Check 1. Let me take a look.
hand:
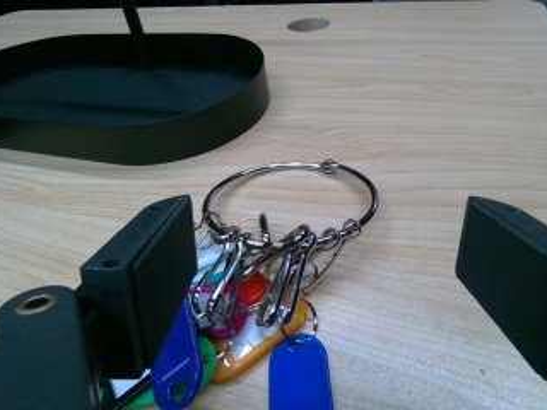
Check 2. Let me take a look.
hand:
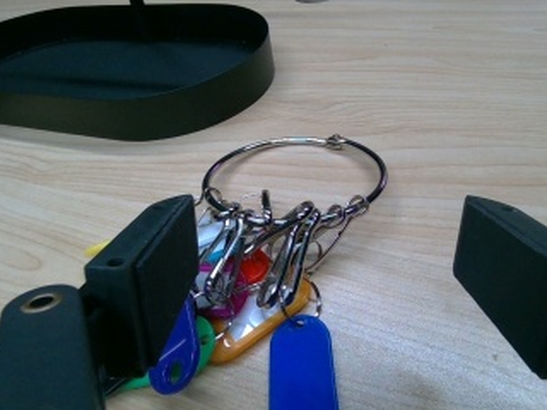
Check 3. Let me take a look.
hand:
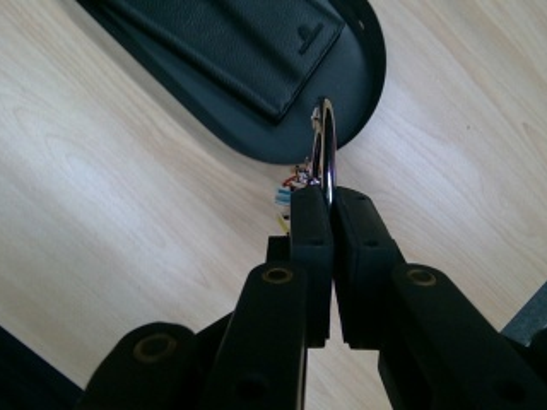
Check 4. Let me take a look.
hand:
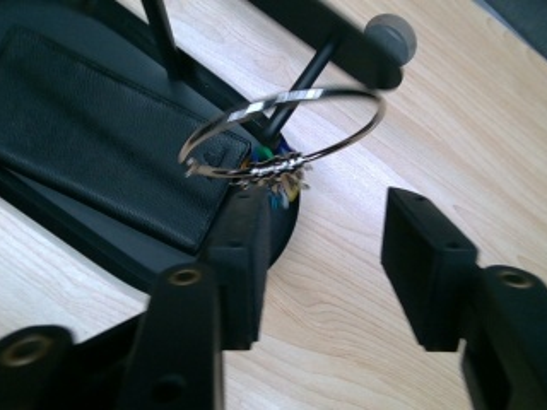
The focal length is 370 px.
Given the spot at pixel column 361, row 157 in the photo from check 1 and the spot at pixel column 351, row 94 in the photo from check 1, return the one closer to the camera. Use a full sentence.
Between the spot at pixel column 351, row 94 in the photo from check 1 and the spot at pixel column 361, row 157 in the photo from check 1, the nearer to the camera turns out to be the spot at pixel column 361, row 157 in the photo from check 1.
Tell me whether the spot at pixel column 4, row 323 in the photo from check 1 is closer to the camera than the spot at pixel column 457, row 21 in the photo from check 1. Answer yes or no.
Yes
